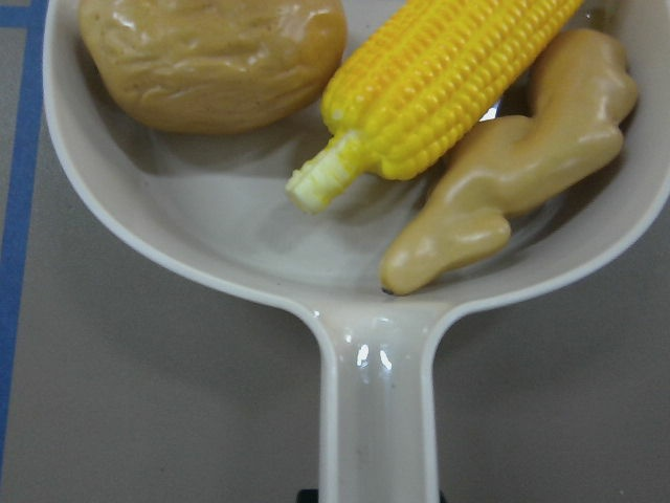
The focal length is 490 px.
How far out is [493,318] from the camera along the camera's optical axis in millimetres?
204

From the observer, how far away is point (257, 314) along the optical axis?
0.653 feet

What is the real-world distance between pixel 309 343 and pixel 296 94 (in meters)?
0.10

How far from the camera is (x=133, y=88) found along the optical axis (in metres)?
0.17

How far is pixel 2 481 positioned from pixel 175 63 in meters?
0.17

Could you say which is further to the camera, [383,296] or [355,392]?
[383,296]

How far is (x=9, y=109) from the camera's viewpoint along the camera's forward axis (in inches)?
8.00

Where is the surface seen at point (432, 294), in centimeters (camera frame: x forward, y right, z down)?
(16.7, 3.3, 1.4)

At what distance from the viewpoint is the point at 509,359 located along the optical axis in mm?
202

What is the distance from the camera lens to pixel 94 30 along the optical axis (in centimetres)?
16.0

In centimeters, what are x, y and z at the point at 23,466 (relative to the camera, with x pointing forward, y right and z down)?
(19.0, -12.2, 8.3)

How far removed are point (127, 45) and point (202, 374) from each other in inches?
4.85

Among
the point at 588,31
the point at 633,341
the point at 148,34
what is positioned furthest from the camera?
the point at 633,341

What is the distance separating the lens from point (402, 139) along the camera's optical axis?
0.17 m

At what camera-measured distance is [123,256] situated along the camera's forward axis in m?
0.20

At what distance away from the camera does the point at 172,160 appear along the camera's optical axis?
0.20 meters

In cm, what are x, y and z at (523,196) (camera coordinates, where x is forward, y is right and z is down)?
(17.6, 6.8, -2.1)

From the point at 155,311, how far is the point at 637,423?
0.20 metres

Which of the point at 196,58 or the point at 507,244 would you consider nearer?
the point at 196,58

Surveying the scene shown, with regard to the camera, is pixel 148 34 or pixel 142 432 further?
pixel 142 432

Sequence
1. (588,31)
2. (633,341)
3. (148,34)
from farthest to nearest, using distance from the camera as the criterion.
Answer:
(633,341)
(588,31)
(148,34)

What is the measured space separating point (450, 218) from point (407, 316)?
48 millimetres

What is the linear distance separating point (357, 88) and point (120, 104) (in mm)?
83
